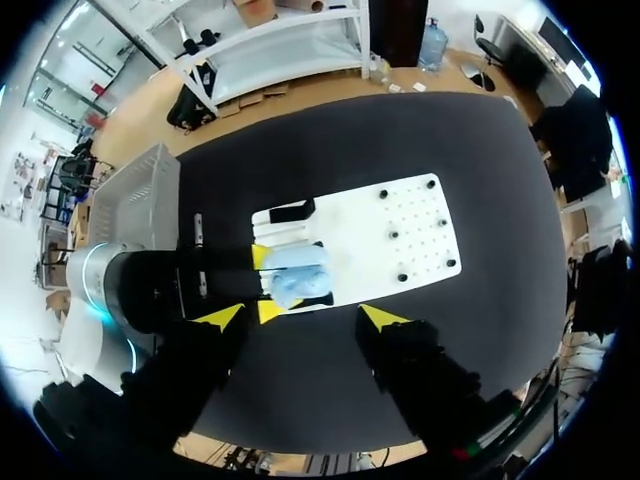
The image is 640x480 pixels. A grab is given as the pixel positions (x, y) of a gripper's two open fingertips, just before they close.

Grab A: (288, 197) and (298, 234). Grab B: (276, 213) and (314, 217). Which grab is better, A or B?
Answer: A

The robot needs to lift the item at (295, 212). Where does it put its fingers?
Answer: [[292, 201], [298, 229]]

